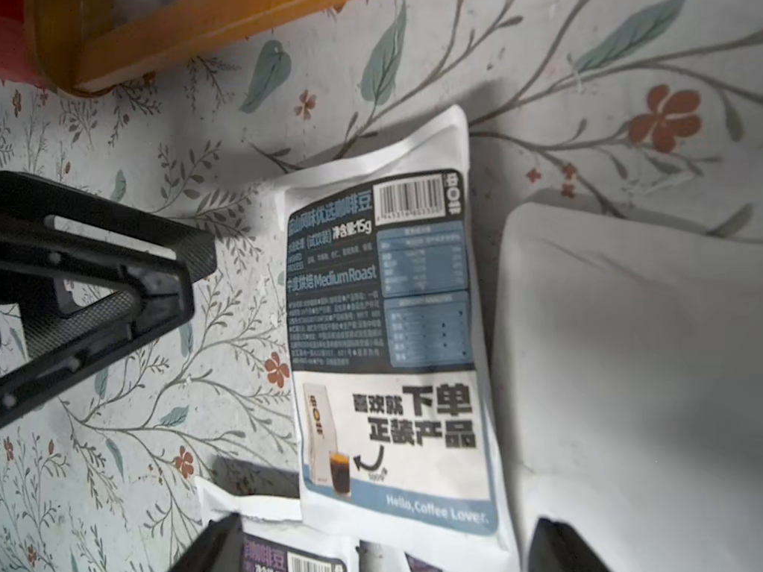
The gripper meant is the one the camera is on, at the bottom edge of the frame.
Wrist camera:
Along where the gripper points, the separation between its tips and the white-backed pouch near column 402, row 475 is 5 centimetres.
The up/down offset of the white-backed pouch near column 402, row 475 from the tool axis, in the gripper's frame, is 4 centimetres down.
